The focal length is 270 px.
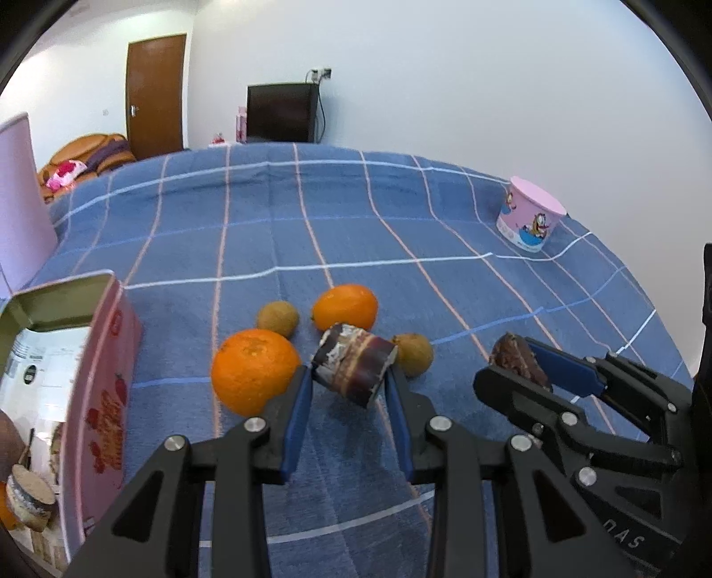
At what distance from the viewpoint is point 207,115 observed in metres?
2.31

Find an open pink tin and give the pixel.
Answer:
(103, 378)

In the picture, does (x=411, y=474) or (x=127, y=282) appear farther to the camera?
(x=127, y=282)

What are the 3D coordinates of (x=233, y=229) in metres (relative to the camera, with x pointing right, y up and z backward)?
(-0.116, 0.076, -0.251)

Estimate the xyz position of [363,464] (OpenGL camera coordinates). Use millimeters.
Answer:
(7, -79, -116)

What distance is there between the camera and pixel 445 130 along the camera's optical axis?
0.94 meters

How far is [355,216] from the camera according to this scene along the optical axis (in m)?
0.30

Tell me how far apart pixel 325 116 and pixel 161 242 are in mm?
1525

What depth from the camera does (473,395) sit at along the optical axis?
15.1 cm

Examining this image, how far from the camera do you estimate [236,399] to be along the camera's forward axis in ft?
0.35

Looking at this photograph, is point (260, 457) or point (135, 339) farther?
point (135, 339)

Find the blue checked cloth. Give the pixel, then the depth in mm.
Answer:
[356, 230], 279 mm

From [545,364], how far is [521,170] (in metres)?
1.04

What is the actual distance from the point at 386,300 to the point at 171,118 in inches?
172.28

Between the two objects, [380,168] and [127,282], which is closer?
[127,282]

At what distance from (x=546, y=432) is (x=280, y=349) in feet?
0.39

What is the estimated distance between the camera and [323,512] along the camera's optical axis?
0.315 feet

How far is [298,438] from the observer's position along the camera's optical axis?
8.2 cm

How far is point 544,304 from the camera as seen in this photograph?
0.24 metres
